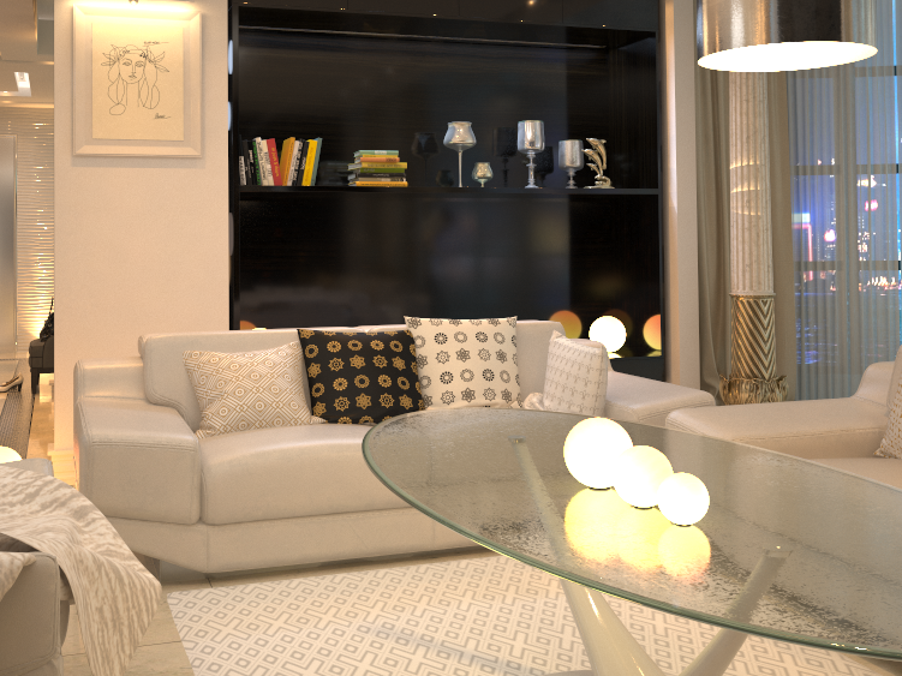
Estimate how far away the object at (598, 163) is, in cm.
615.9
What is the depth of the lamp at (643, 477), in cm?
204.6
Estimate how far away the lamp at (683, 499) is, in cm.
191.4
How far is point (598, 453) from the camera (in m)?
2.139
